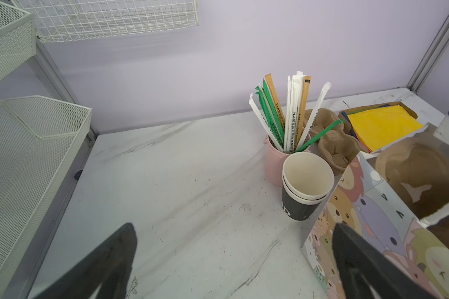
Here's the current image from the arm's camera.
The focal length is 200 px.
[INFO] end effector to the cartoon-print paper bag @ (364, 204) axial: 7.9 centimeters
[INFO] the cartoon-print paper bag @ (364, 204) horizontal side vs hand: Right
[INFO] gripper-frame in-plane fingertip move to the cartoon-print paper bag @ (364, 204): 12.8 centimeters right, 6.8 centimeters down
